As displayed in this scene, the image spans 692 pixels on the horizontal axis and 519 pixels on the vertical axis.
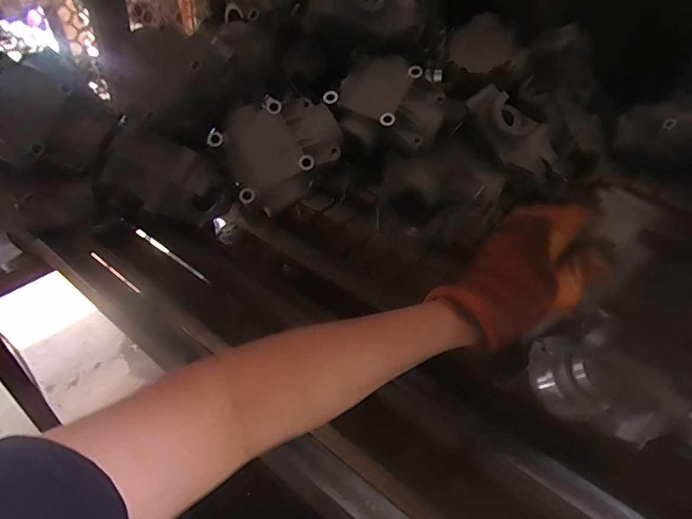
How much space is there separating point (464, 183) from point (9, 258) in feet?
2.357

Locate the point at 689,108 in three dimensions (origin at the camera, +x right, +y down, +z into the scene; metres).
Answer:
(0.513, -0.226, 0.696)

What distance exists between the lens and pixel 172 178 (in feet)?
1.714

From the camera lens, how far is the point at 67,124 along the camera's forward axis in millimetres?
532

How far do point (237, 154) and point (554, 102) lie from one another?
450 mm

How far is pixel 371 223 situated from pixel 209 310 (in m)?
0.322

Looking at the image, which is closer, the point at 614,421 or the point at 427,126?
the point at 614,421

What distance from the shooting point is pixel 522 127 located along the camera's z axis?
24.57 inches

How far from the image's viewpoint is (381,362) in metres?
0.333

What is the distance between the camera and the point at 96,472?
198 mm

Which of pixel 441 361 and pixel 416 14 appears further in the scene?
pixel 416 14

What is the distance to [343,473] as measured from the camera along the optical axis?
36.3 cm

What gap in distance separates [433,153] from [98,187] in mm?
423

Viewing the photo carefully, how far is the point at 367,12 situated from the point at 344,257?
327 mm

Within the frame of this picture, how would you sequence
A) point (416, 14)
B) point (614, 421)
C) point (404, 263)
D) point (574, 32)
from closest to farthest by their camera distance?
point (614, 421) < point (404, 263) < point (416, 14) < point (574, 32)

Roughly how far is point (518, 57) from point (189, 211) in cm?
51.1

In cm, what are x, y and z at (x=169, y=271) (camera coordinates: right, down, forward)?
(-25.5, 1.8, 67.2)

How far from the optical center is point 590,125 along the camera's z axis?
664mm

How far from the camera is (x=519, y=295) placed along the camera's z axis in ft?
1.145

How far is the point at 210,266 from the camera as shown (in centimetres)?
69.5

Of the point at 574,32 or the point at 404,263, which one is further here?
the point at 574,32

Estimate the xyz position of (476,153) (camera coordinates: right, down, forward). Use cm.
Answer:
(17.0, -13.8, 60.5)

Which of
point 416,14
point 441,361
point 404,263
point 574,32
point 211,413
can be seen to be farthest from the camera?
point 574,32
